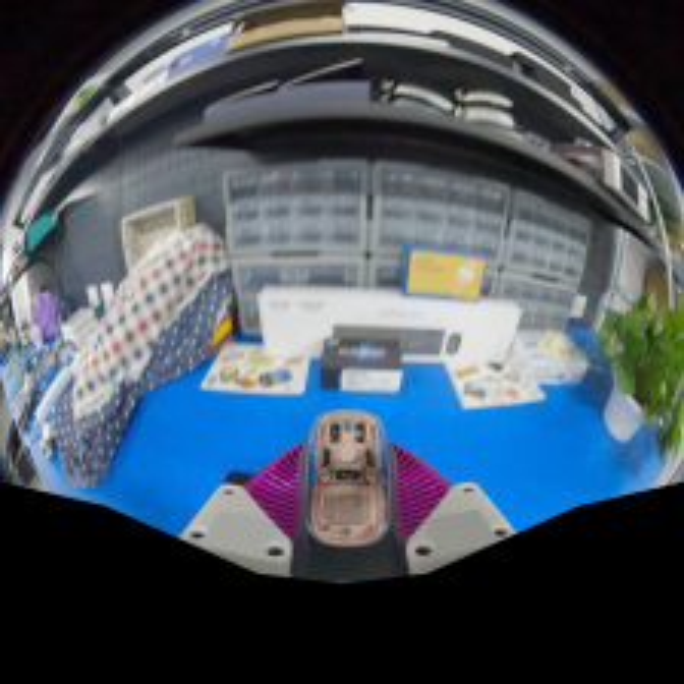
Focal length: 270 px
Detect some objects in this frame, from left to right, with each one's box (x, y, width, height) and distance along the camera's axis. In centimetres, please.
- sticker sheet: [202, 342, 106, 55]; 53.4 cm
- white keyboard box: [260, 287, 262, 76]; 51.6 cm
- small black box: [321, 339, 82, 55]; 46.0 cm
- yellow box: [403, 247, 83, 52]; 44.5 cm
- sticker sheet: [446, 363, 101, 46]; 47.8 cm

